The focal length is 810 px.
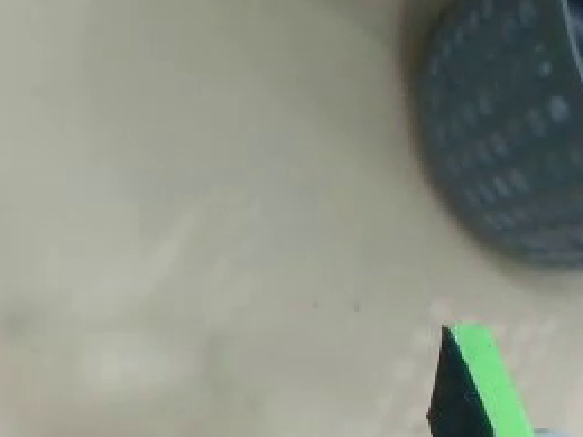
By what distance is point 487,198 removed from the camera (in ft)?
1.436

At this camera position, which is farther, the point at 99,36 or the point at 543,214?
the point at 99,36

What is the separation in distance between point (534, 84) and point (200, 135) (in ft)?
0.657

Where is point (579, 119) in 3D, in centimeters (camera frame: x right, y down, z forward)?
(11.8, -3.8, 31.8)

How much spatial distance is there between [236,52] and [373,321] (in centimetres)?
17.8

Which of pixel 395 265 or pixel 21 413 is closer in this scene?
pixel 21 413

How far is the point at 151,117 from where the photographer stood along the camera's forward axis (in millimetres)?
456

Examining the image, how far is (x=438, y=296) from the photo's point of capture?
48.7 centimetres

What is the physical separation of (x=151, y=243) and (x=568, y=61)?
0.802 ft

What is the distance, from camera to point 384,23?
1.664 ft

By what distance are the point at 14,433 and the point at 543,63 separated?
320mm

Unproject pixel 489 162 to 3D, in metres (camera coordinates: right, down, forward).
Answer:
(0.103, -0.027, 0.414)

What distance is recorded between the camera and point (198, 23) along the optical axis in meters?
0.473

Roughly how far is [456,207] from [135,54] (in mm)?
212

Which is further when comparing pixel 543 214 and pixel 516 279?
pixel 516 279

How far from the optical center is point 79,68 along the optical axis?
449mm

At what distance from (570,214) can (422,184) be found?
0.135 metres

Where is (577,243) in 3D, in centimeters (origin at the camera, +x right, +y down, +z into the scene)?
(14.4, 1.5, 39.6)

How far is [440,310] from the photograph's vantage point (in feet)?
1.594

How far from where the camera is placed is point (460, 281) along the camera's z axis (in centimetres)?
49.3

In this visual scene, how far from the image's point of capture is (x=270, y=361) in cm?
45.3
